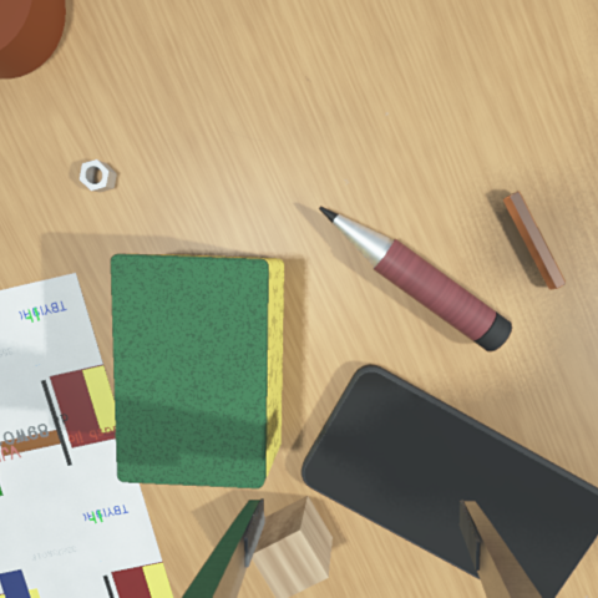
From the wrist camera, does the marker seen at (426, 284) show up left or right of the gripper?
right

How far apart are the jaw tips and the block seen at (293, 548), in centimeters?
7.0 centimeters

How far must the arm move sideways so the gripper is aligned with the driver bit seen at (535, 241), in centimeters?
8.2 centimeters to the right

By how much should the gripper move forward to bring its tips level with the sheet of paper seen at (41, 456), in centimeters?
6.8 centimeters

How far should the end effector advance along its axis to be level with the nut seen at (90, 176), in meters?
0.064 meters

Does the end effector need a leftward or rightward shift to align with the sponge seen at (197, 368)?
left

